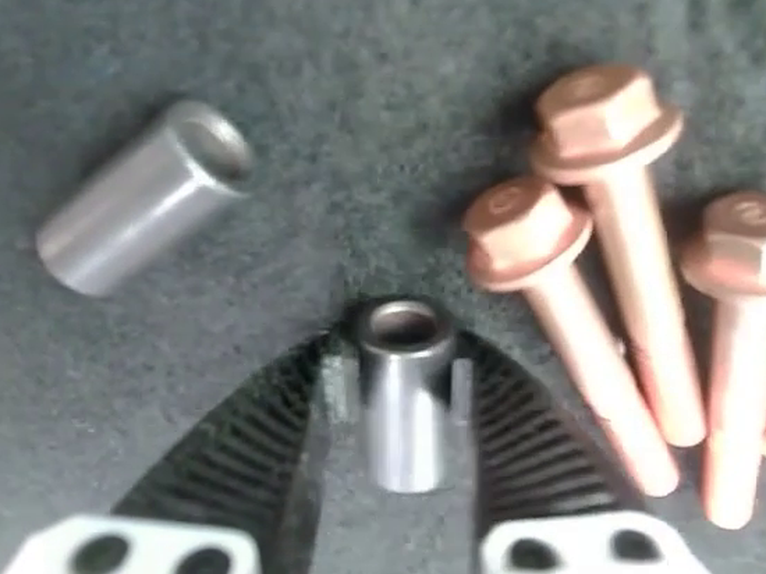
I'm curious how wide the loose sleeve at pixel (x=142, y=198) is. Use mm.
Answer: 19
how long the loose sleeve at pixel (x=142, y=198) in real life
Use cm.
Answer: 4.8
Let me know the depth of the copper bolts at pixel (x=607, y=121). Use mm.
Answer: 106
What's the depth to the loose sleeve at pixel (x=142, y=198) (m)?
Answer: 0.119
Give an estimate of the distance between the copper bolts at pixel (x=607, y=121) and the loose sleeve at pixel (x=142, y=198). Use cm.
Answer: 8.5
